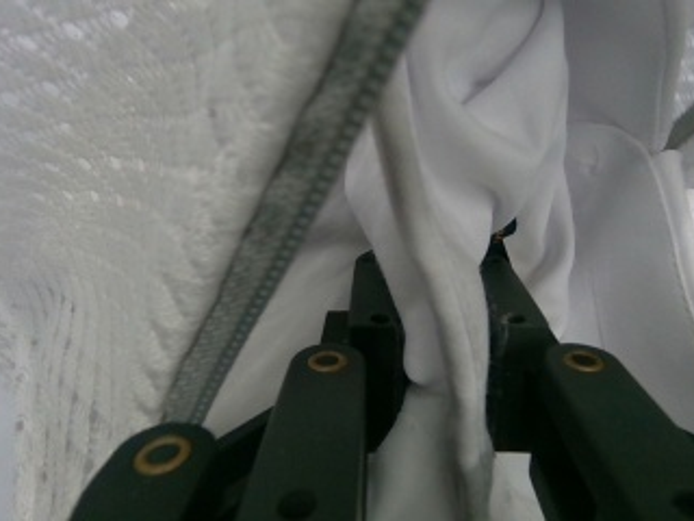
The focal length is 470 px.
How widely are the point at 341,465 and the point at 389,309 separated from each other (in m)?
0.032

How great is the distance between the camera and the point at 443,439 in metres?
0.074

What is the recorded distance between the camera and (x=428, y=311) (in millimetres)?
76

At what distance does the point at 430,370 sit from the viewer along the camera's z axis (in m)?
0.076

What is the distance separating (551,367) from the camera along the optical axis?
0.064 meters

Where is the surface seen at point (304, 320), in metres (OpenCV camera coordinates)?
(-0.009, 0.014, 0.109)

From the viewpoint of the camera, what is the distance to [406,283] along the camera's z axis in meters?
0.079

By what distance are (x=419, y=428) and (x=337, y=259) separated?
0.046m

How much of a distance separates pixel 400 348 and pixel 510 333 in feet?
0.059

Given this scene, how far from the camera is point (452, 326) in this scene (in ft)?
0.235

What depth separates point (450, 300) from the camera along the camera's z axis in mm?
72

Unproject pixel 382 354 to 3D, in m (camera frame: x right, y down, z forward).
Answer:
(0.006, 0.015, 0.077)

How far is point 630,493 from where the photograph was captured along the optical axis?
0.149 feet

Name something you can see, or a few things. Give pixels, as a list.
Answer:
- grey zipper tape (300, 205)
- cloth (452, 218)

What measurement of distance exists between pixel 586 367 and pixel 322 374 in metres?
0.038
